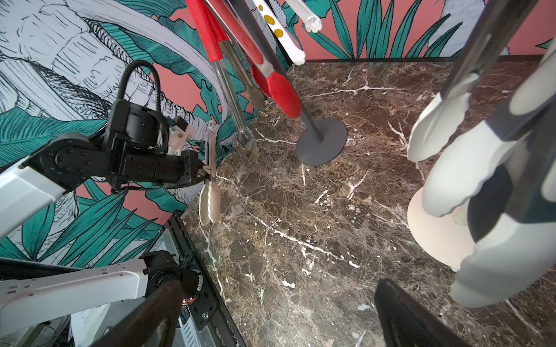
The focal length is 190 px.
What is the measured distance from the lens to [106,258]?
0.655 m

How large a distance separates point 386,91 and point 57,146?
2.061ft

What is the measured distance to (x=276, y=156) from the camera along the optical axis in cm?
58.1

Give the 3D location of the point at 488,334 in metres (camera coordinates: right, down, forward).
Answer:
(0.265, 0.180, 0.240)

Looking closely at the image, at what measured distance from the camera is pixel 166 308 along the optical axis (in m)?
0.083

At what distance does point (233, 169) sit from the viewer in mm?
665

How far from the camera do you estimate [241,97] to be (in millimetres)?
742

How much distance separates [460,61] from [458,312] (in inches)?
12.08

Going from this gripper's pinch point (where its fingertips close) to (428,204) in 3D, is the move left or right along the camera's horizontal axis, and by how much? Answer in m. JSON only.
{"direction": "right", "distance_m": 0.132}

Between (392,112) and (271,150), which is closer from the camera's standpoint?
(392,112)

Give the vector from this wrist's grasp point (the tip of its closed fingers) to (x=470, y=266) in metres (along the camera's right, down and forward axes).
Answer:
(0.109, -0.004, 0.014)

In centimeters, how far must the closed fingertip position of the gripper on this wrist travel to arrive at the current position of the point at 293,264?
33.8

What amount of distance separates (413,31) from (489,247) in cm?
56.3

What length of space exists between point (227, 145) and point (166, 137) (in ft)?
1.416

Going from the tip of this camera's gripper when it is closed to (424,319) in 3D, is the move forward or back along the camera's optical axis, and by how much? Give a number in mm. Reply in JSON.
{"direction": "back", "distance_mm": 29}

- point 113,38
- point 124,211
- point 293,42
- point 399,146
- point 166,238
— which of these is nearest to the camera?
point 293,42

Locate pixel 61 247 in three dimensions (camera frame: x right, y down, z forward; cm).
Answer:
(-62.6, 18.9, 56.8)

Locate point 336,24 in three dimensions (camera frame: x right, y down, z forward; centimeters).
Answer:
(18.1, -42.4, 57.5)

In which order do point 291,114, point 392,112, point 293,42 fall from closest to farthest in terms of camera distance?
point 293,42 < point 291,114 < point 392,112

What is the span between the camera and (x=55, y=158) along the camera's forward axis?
10.14 inches

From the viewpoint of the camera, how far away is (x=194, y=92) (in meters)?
0.632

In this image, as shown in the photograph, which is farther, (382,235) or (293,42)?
(382,235)

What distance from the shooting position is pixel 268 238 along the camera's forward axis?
46.8cm

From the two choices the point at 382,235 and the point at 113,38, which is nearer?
the point at 382,235

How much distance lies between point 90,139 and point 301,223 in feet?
1.320

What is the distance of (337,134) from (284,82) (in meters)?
0.241

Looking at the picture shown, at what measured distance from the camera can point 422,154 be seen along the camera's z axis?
0.200 meters
